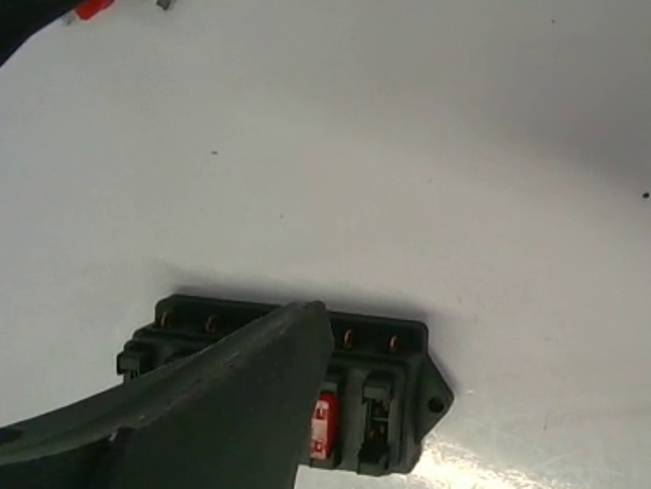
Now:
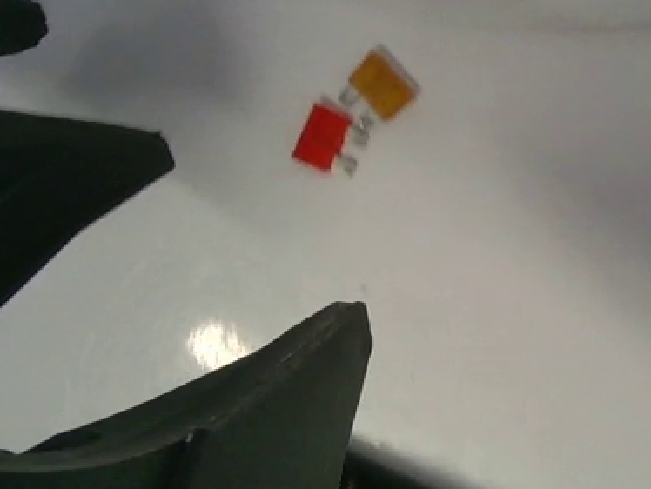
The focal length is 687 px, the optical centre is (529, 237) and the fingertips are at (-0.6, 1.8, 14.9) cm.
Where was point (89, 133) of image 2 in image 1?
out of view
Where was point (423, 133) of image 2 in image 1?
[219, 2]
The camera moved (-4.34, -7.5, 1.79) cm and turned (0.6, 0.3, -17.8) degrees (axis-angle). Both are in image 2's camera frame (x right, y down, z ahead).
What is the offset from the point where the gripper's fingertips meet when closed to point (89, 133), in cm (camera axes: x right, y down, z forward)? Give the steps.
In image 1: out of view, so can't triangulate
Depth ≈ 15.8 cm
Right of the camera ≈ -10.3 cm
Down from the camera ≈ -2.4 cm
From the fingertips = (right, down, depth) − fingertips = (-10.3, -2.4, 15.8) − (-0.6, 1.8, 14.9) = (-9.7, -4.2, 0.9) cm
Would closing now pinch that exact spot? no
